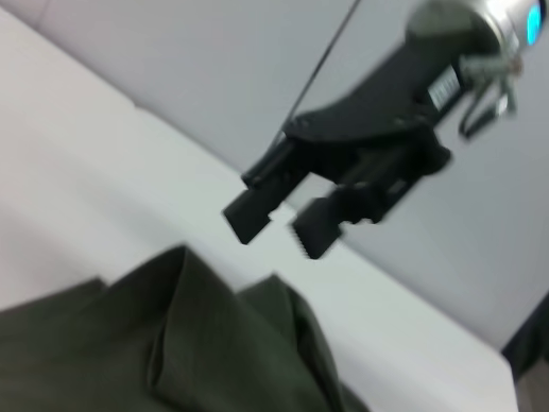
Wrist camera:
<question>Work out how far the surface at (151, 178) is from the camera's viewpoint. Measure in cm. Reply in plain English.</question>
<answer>Approximately 67.9 centimetres.</answer>
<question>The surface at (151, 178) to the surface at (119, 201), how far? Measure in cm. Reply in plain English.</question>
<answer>My estimate is 9.5 centimetres.</answer>
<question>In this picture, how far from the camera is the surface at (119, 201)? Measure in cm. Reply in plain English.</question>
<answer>Depth: 58.8 centimetres.</answer>
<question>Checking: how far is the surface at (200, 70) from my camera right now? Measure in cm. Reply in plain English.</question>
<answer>Looks like 87.4 centimetres.</answer>
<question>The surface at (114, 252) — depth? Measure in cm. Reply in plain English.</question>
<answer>Its depth is about 50.1 centimetres.</answer>
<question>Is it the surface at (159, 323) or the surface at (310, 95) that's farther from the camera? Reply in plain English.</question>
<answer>The more distant is the surface at (310, 95).</answer>
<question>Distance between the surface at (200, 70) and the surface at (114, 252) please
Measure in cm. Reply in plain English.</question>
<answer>About 43.4 centimetres, straight-line.</answer>
